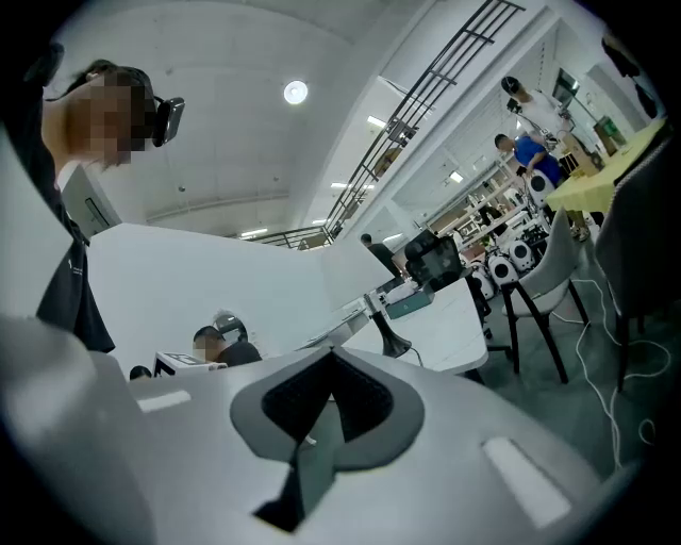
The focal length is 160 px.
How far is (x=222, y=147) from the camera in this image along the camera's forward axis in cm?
300.5

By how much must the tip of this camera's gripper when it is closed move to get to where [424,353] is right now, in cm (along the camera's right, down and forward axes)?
(20.3, 13.8, 21.2)

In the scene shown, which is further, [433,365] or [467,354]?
[433,365]

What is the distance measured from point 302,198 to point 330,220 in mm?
1502

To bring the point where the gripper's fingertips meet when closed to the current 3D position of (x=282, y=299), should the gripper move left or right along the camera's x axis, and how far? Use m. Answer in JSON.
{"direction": "left", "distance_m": 0.829}

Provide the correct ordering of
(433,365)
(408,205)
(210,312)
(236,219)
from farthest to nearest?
(236,219) > (408,205) > (210,312) > (433,365)

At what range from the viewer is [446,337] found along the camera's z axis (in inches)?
12.70

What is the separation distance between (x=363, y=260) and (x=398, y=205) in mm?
3399

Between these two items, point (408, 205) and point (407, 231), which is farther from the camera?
point (408, 205)

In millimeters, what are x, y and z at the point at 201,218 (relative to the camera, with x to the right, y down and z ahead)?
(-4712, -1770, 4466)

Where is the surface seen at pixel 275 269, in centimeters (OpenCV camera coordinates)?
(-101.5, -0.1, 250.5)

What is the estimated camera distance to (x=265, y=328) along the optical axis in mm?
1987

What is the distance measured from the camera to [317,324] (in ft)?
8.031

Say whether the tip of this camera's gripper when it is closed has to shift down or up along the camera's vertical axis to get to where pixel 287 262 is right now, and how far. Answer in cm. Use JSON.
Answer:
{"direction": "up", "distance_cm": 18.4}

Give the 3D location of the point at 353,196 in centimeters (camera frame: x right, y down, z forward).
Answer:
(42.4, -198.7, 412.8)

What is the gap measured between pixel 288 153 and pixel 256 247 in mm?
3397

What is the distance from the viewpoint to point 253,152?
356.8cm

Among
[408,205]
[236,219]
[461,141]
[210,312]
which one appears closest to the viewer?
[210,312]

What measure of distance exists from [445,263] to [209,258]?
283.8 centimetres

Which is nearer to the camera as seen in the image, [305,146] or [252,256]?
[252,256]

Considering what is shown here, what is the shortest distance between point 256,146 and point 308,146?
1.435 metres

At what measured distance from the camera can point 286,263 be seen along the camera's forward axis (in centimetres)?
269.3

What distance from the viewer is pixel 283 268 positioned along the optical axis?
2606mm

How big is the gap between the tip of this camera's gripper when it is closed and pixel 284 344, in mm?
2240

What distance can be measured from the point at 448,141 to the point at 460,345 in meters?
3.495

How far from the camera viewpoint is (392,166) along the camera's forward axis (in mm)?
2882

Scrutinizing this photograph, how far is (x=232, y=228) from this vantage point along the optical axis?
551.0cm
